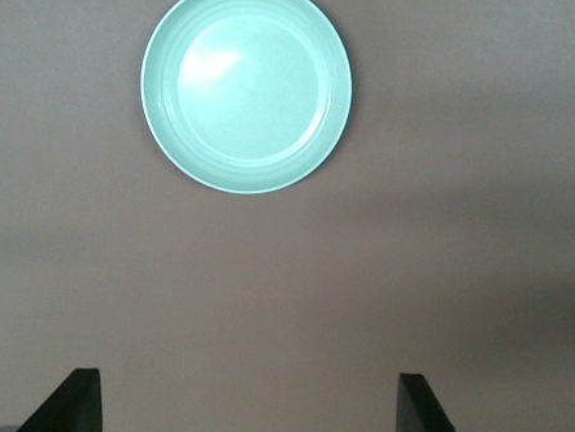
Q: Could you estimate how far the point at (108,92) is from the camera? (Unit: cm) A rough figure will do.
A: It's roughly 50 cm from the lens.
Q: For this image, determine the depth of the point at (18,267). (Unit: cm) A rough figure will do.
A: That's 55 cm.
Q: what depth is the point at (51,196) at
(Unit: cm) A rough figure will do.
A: That's 53 cm.
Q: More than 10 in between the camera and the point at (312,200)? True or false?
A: true
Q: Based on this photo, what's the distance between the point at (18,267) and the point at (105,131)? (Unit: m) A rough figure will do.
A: Approximately 0.19 m.
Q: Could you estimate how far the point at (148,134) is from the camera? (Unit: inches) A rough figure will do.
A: The camera is 20 in from the point at (148,134).
